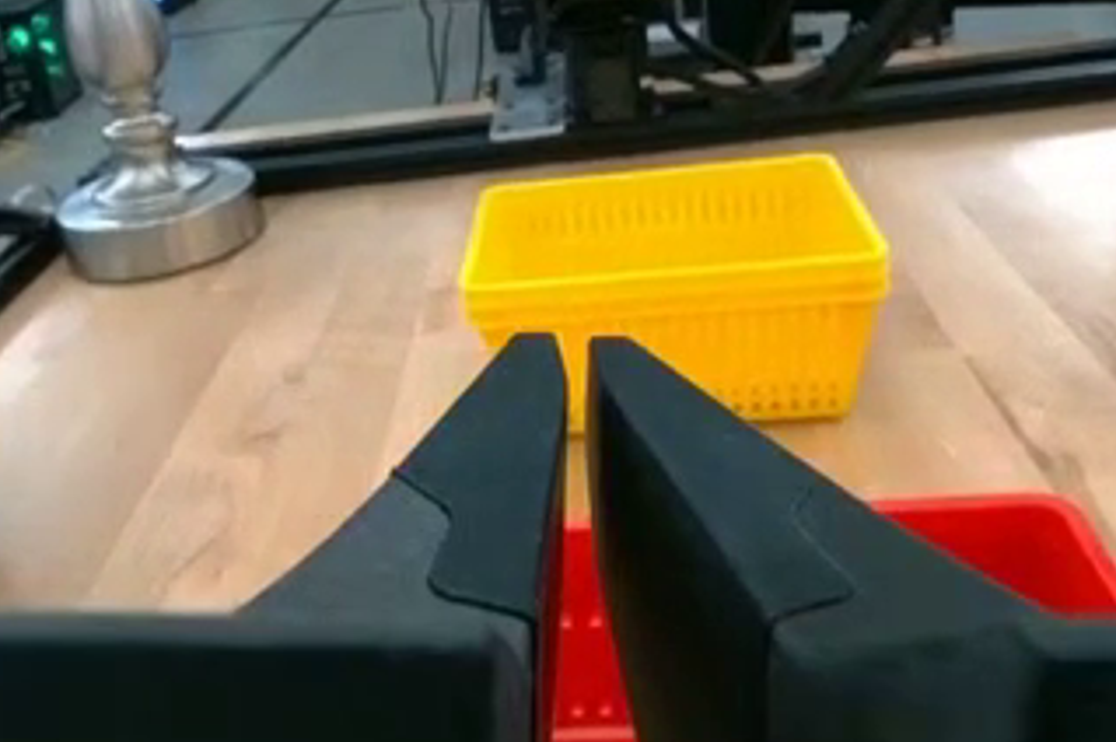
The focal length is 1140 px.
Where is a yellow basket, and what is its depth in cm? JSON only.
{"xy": [697, 239], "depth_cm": 51.6}
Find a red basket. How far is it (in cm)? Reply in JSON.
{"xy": [1023, 537], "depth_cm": 25.4}
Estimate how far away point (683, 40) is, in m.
0.76
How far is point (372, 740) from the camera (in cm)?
3.6
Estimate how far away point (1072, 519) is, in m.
0.24
